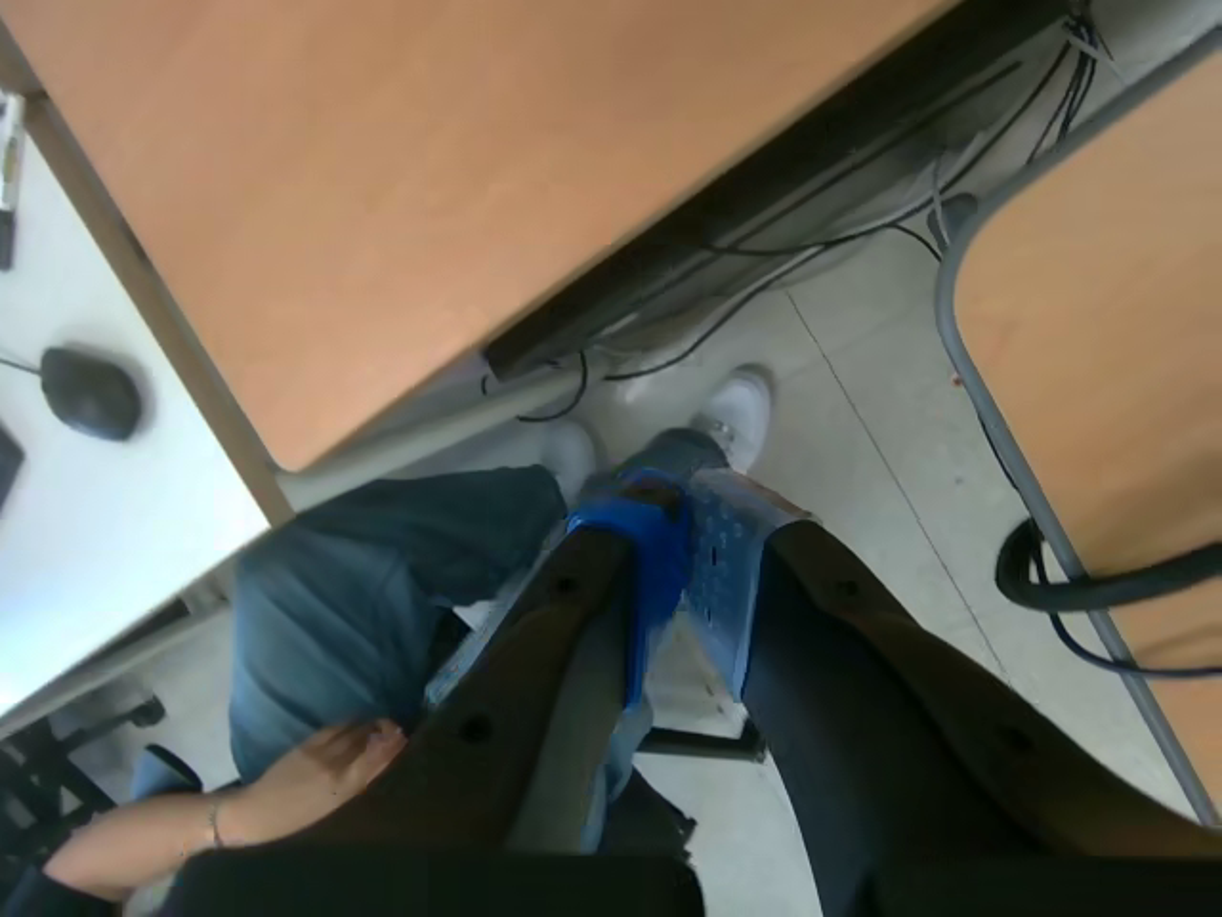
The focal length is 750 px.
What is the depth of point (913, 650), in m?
0.078
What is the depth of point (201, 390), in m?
0.558
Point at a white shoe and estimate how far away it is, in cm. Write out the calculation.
Pixel: (736, 415)
Edges: (716, 391), (765, 439)
Apparent span = √((765 - 716)² + (439 - 391)²) = 69 px
Physical span ≈ 10.3 cm
Depth = focal length × physical span / apparent span = 750 × 10.3 / 69 = 112.0 cm
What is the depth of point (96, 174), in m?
0.547
